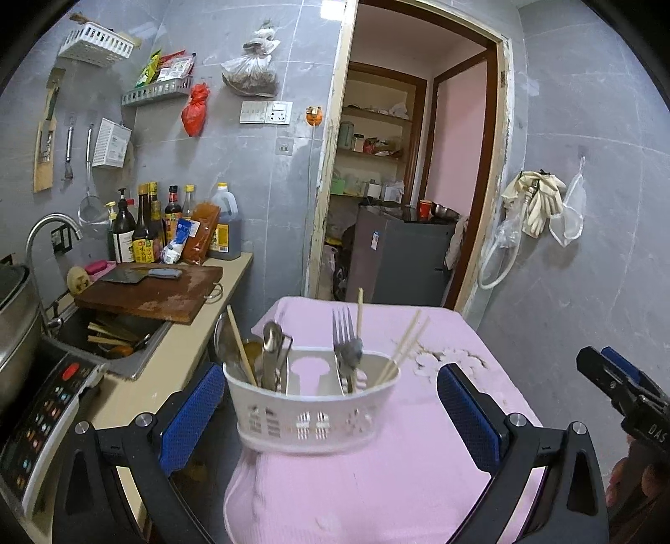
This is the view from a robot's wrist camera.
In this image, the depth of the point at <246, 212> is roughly 0.833 metres.
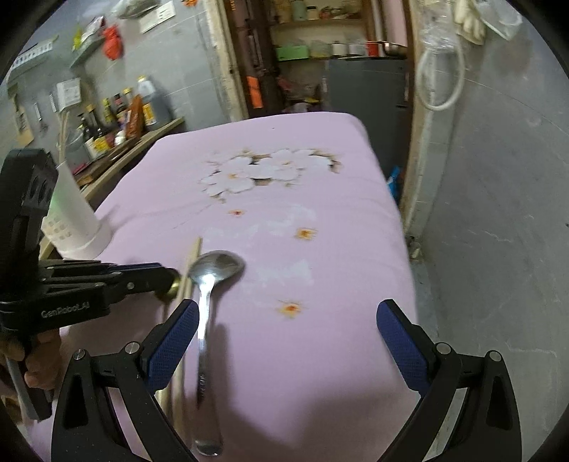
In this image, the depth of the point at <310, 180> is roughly 0.232 metres.
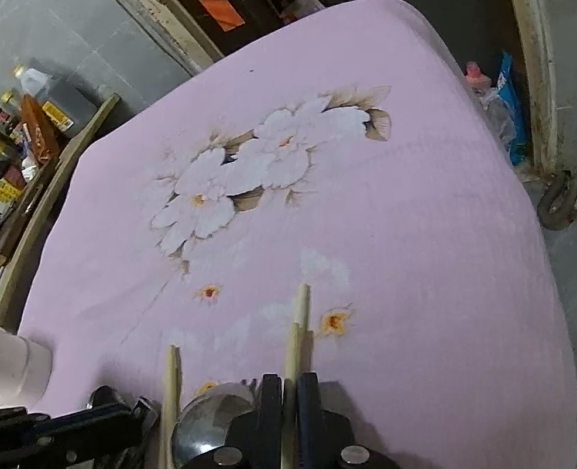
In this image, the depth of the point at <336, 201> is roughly 0.173 metres.
